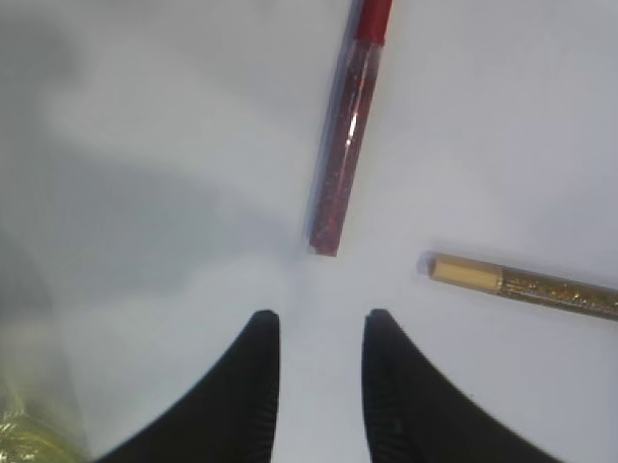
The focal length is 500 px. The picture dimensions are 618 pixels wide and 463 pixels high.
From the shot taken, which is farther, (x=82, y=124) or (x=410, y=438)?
(x=82, y=124)

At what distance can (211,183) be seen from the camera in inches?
9.06

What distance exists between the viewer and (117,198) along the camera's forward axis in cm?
23.1

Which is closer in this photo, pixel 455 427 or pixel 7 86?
pixel 455 427

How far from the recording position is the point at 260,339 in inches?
4.01

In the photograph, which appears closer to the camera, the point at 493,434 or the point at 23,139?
the point at 493,434

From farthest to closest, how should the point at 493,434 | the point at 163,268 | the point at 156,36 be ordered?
the point at 163,268
the point at 156,36
the point at 493,434

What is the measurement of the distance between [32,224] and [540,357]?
25.3 cm

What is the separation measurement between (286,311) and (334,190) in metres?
0.065

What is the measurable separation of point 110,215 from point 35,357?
8.1cm

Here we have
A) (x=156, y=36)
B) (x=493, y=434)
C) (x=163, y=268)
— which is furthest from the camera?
(x=163, y=268)

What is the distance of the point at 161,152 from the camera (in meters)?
0.226

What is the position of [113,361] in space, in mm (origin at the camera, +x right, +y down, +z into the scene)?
(-96, 63, 249)

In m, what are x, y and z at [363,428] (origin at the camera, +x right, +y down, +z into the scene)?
(0.028, 0.101, 0.261)

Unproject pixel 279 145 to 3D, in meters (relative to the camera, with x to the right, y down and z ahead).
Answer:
(-0.013, -0.039, 0.227)

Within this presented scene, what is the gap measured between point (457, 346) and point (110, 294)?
0.561 ft

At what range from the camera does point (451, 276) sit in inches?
9.28

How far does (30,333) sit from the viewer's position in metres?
0.244

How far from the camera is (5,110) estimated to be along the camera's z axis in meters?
0.221

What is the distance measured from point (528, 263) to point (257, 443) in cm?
19.4

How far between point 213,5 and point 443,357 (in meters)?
0.198

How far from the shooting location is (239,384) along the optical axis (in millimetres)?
86

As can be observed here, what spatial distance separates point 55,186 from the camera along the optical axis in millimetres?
229
